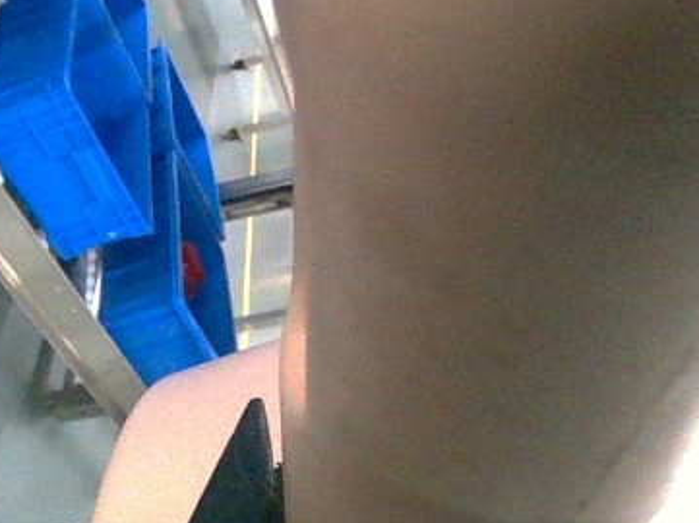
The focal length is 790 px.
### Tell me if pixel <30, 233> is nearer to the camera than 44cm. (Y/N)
N

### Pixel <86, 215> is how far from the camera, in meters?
1.208

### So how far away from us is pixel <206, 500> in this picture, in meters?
0.078

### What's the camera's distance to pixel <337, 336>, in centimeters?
5.4

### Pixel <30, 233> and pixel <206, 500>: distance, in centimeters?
101.8

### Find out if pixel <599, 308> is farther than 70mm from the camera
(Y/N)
N

